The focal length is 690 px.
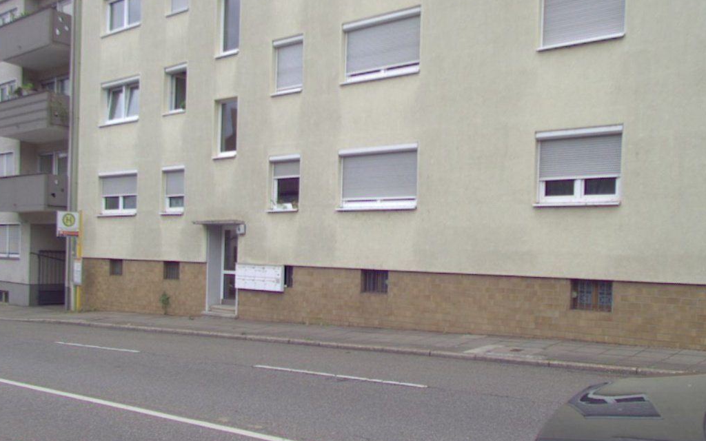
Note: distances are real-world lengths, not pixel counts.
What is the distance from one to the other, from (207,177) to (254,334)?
5.59 metres

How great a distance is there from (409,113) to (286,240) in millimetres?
4558

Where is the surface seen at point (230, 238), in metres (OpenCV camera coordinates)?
(-3.60, 0.51, 20.21)

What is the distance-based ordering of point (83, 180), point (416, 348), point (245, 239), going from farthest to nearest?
point (83, 180)
point (245, 239)
point (416, 348)

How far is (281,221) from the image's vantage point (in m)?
17.4

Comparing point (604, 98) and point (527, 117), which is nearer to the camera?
point (604, 98)

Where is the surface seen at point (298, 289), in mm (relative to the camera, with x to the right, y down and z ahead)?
(-1359, 1653, 16933)

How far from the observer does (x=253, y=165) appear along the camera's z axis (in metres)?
18.1

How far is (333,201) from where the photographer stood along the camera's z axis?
1635 cm

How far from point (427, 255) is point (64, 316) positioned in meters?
13.6

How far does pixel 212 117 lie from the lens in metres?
19.2

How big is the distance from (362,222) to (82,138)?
12.5 metres

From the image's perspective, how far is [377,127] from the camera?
15.6 metres

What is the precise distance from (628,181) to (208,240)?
11.3 meters

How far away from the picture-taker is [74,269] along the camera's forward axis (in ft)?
75.2

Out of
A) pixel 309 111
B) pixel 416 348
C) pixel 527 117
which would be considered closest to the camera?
pixel 416 348

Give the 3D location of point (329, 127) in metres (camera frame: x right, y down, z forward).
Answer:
(-0.56, -2.14, 16.52)

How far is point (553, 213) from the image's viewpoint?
12977 millimetres

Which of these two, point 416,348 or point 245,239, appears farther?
point 245,239

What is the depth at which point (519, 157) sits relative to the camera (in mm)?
13467

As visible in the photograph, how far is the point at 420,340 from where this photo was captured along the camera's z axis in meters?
13.7

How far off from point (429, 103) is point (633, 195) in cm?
468
